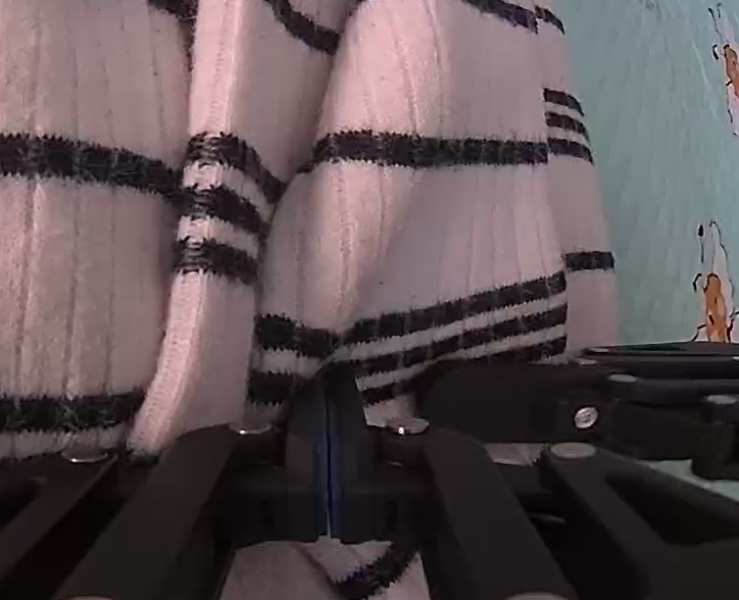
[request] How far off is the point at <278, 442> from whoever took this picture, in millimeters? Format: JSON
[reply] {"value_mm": 112}
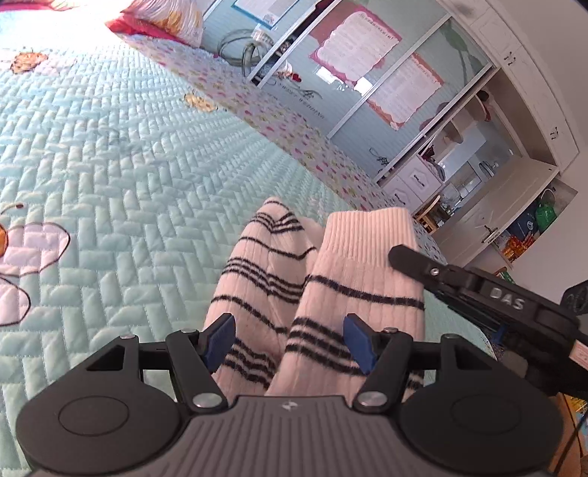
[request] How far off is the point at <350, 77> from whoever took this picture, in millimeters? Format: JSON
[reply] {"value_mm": 1886}
